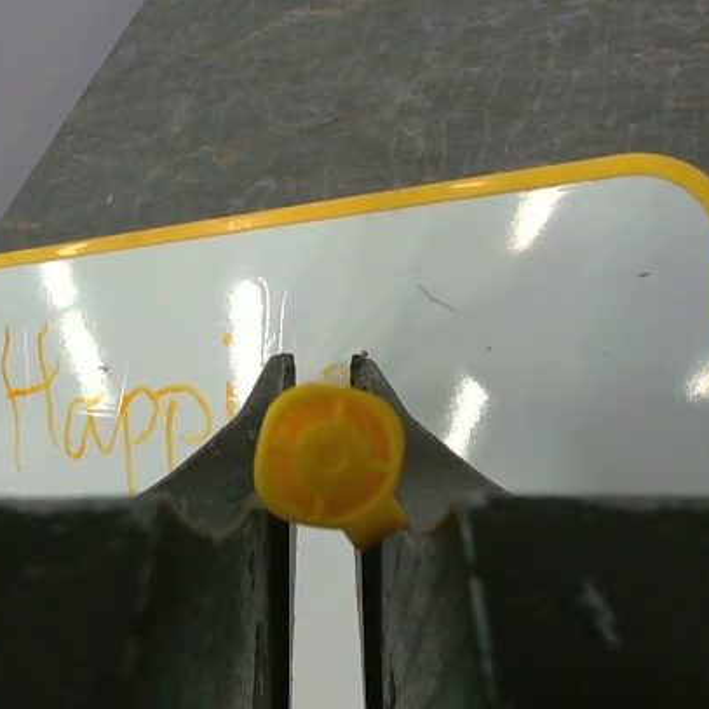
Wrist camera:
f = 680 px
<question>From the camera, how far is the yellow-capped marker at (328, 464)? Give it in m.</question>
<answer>0.079 meters.</answer>
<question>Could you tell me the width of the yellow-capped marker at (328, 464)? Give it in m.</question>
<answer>0.018 meters.</answer>
